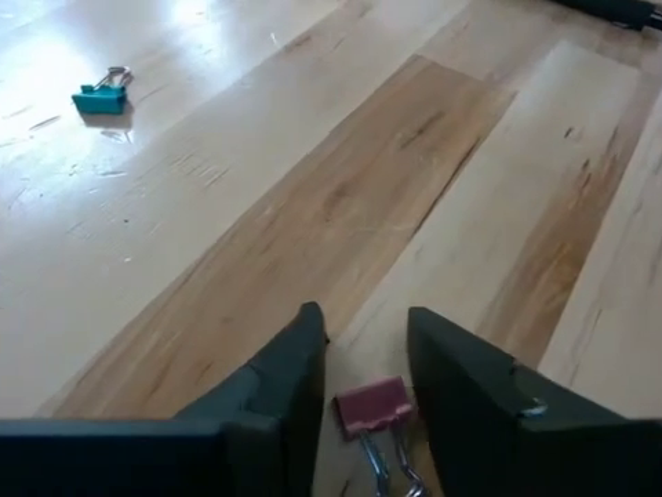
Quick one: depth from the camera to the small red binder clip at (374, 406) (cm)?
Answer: 10.0 centimetres
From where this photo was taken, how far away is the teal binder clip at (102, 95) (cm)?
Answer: 14.7 centimetres
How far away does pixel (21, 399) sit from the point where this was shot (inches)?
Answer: 4.0 inches
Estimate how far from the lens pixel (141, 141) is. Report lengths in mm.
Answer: 144 millimetres
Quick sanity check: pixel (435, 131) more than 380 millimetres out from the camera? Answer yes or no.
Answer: no
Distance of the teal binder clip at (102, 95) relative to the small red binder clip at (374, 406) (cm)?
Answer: 12.9 centimetres
